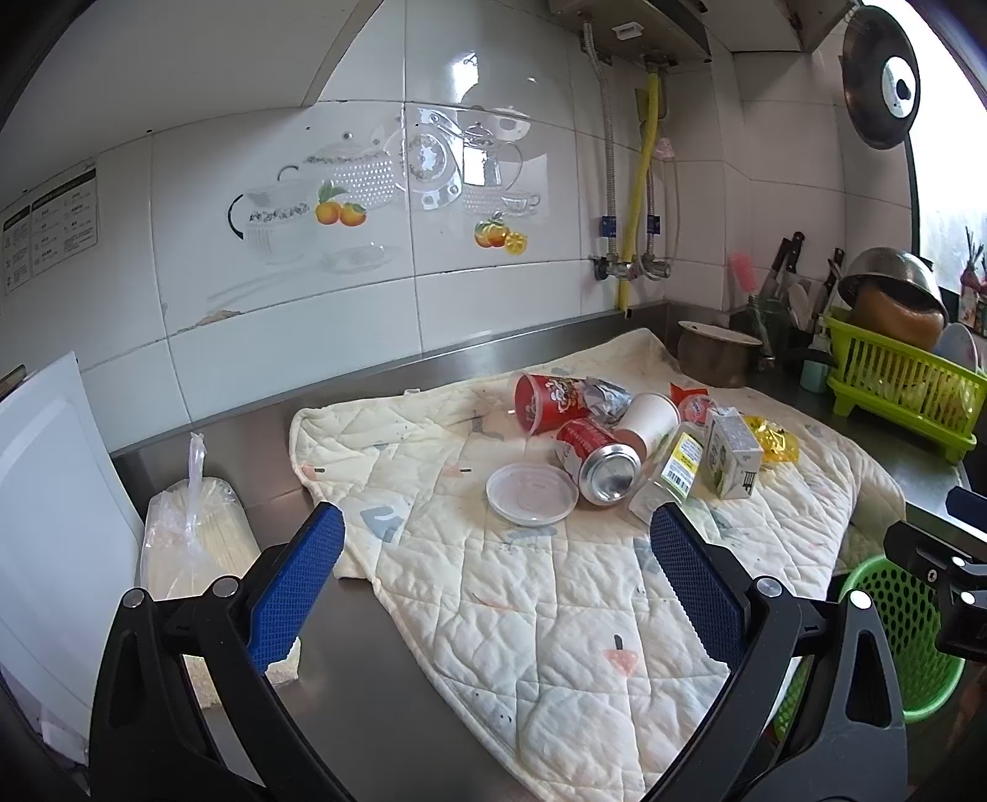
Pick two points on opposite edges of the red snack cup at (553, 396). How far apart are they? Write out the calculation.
Physical size ≈ 10.1 cm
Endpoints: (514, 408), (581, 389)
Size in pixels = sqrt((581 - 514)^2 + (408 - 389)^2) = 70 px
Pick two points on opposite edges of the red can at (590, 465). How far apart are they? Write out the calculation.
Physical size ≈ 5.7 cm
Endpoints: (577, 486), (611, 436)
Size in pixels = sqrt((611 - 577)^2 + (486 - 436)^2) = 60 px
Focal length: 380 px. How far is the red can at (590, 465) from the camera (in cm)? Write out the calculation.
Depth = focal length * physical size / size in pixels = 380 * 5.7 / 60 = 36.1 cm
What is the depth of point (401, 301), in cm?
47.9
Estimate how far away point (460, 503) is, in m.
0.39
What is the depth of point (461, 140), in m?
0.45
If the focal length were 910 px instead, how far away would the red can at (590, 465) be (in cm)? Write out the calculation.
Depth = focal length * physical size / size in pixels = 910 * 5.7 / 60 = 86.5 cm
